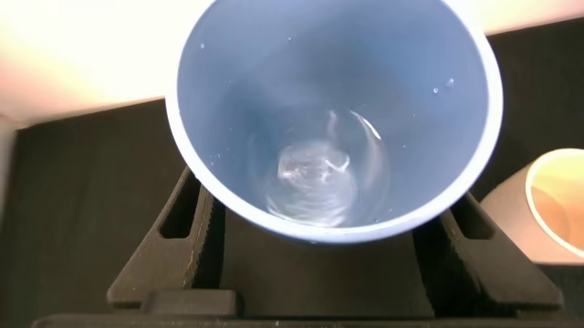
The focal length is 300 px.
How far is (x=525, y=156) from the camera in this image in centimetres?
30.7

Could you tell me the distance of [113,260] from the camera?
30.8cm

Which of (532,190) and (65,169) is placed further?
(65,169)

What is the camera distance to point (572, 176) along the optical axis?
8.48 inches

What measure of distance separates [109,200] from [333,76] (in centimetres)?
31.6

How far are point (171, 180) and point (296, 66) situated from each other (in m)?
0.26

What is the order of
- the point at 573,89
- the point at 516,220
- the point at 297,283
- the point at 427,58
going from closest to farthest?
the point at 427,58
the point at 516,220
the point at 297,283
the point at 573,89

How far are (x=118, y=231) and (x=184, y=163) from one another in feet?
0.34

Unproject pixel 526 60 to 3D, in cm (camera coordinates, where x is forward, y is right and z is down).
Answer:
(35.6, 29.3, -12.5)

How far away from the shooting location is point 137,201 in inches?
13.08

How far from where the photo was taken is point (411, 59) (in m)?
0.10

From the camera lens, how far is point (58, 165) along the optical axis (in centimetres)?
36.2

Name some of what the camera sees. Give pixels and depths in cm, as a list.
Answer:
- cup [333,56]: 12.0 cm

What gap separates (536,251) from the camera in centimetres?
21.9

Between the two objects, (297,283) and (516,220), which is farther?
(297,283)

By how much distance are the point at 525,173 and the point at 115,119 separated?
1.426 ft

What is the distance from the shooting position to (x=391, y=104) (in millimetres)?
121

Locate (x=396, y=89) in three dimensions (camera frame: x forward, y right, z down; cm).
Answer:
(11.5, 4.3, -2.9)
